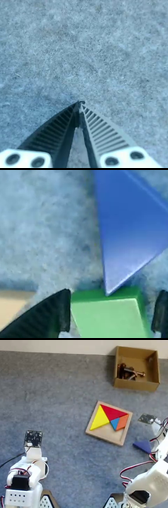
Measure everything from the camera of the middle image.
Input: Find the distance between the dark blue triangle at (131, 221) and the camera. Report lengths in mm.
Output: 102 millimetres, roughly.
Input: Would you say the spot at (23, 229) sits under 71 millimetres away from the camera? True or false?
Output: False
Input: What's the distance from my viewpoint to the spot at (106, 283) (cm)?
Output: It's about 11.8 centimetres away.
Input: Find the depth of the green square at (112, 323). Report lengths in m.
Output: Maybe 0.124 metres.
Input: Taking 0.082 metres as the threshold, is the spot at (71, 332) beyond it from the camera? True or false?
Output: True
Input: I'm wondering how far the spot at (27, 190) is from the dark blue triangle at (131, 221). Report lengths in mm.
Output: About 50 millimetres, straight-line.
